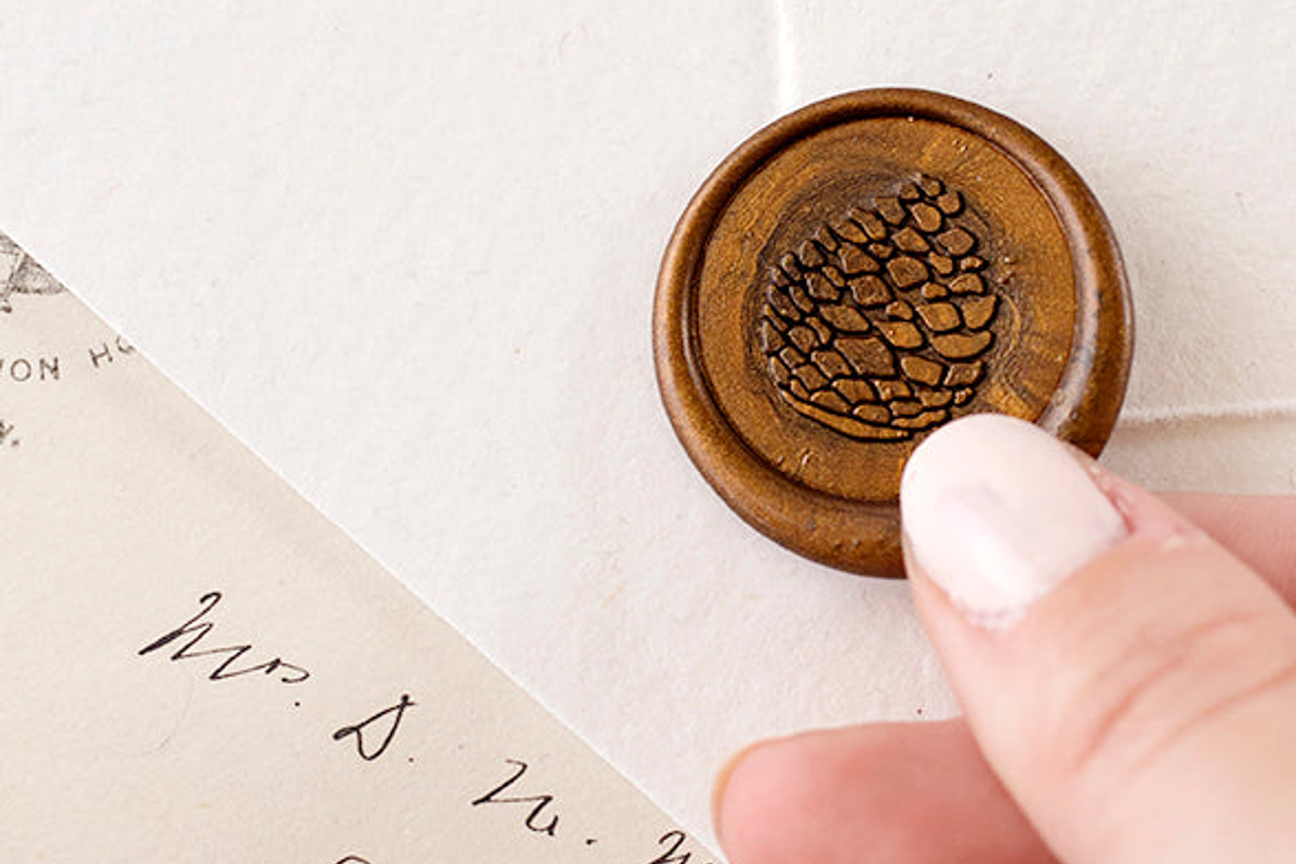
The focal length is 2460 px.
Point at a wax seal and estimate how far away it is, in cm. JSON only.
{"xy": [880, 309], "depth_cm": 14.5}
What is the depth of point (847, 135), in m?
0.149
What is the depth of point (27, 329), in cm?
16.1
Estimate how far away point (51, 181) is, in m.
0.159
